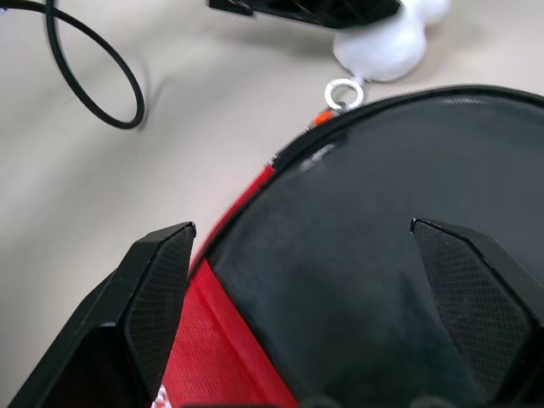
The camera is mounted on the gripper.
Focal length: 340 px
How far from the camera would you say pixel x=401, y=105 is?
~6.7 in
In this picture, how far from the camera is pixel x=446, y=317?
~3.3 in
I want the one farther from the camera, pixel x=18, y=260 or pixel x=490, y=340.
pixel x=18, y=260
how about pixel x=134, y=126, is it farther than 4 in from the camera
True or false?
true
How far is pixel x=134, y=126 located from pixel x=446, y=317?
~8.5 in
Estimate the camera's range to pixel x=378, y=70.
~7.8 in
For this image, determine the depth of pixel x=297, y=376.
~4.8 in
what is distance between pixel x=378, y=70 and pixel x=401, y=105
~1.6 in
